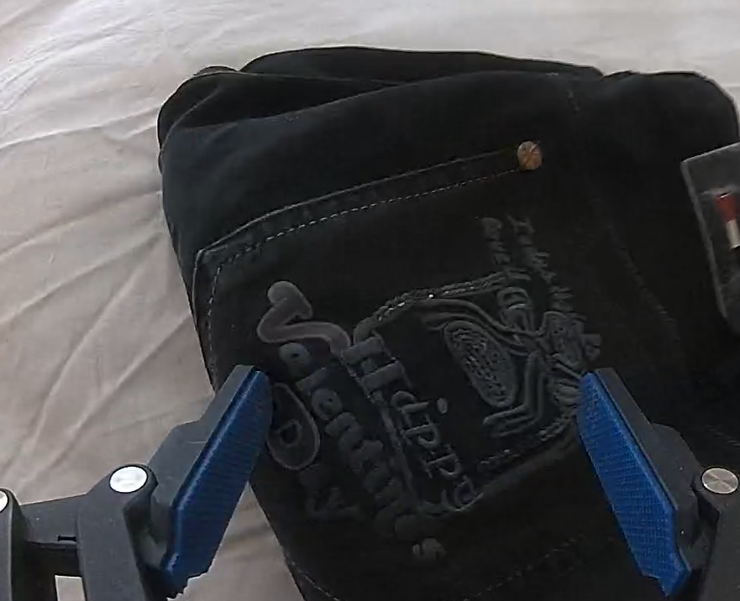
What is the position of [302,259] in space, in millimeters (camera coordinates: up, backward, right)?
(11, -142, -18)

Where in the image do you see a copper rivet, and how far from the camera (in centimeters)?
[531, 155], 16.6 centimeters

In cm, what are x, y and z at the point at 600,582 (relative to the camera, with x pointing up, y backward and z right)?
(-8.3, -12.4, 6.3)

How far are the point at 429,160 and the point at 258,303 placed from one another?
69mm

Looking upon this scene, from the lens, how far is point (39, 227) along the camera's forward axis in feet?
0.56

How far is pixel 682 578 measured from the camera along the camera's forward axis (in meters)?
0.06

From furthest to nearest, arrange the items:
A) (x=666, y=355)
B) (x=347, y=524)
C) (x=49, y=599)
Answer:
1. (x=666, y=355)
2. (x=347, y=524)
3. (x=49, y=599)

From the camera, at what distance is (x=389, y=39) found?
23.4 centimetres

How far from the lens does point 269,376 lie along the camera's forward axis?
0.13m

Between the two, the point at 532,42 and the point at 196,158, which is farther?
the point at 532,42

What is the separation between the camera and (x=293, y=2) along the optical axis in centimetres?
24.0

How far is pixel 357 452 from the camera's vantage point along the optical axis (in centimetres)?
12.9

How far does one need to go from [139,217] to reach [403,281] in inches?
4.08

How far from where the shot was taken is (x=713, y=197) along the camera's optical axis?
178 millimetres

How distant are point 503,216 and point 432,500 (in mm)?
88

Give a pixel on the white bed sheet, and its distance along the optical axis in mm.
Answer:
[102, 34], 218 mm

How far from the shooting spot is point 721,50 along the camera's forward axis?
0.938 feet

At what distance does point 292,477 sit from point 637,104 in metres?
0.18

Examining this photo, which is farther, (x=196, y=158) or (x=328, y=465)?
(x=196, y=158)
